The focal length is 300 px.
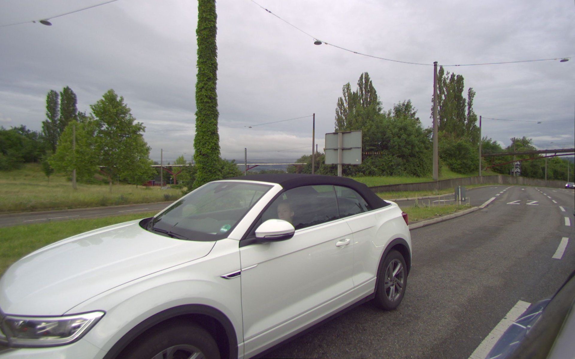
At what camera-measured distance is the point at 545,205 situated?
16.2 metres

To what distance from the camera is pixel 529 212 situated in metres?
12.9

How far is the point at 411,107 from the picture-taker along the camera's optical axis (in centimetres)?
3810

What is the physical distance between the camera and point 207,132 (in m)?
14.2

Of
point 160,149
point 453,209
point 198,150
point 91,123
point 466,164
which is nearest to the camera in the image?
point 453,209

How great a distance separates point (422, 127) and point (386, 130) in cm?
392

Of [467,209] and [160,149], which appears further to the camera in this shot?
[160,149]

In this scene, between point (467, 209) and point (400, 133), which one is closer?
point (467, 209)

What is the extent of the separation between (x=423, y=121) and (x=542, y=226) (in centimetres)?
2905

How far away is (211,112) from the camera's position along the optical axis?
14298 mm

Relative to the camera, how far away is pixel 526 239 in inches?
285

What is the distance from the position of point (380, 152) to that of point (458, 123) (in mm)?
53538

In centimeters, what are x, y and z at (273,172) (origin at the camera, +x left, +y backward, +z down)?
(11, -316, -4)

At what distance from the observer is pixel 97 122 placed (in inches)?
1148

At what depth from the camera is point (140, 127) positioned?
29627mm

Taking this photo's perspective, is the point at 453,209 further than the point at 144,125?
No

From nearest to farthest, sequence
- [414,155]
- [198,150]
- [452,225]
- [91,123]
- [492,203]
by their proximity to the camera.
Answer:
[452,225], [198,150], [492,203], [91,123], [414,155]

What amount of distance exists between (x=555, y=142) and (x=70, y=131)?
88.9 meters

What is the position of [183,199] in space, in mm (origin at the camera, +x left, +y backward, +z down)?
(1083, -3201, 240)

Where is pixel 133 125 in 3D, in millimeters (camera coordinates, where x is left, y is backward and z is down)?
(15107, -29913, -4870)

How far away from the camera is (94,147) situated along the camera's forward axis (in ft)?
92.5

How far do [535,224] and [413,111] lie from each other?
98.2ft

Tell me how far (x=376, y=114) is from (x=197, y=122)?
26.0 m
